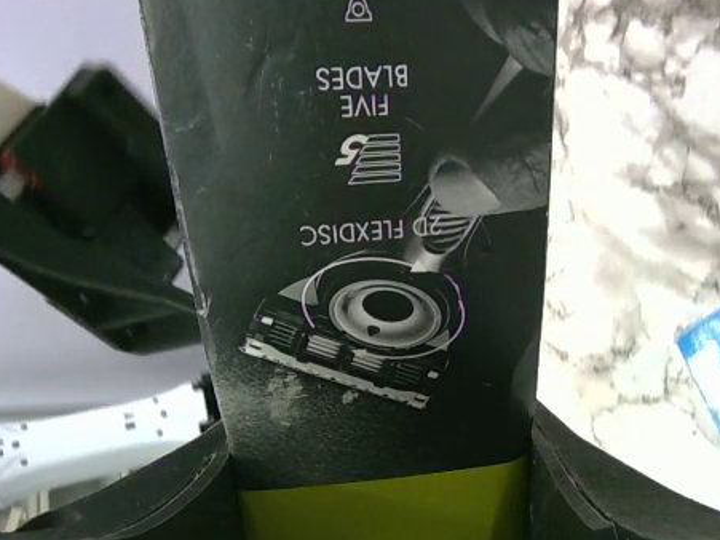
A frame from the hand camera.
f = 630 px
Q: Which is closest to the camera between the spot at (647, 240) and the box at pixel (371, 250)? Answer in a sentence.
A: Depth-wise, of the spot at (647, 240) and the box at pixel (371, 250), the nearer is the box at pixel (371, 250).
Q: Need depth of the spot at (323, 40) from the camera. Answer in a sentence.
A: Measured from the camera, the spot at (323, 40) is 3.3 inches away.
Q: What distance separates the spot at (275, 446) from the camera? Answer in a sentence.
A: The scene depth at the spot at (275, 446) is 4.1 inches.
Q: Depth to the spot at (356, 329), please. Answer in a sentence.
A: The range from the camera to the spot at (356, 329) is 3.9 inches.
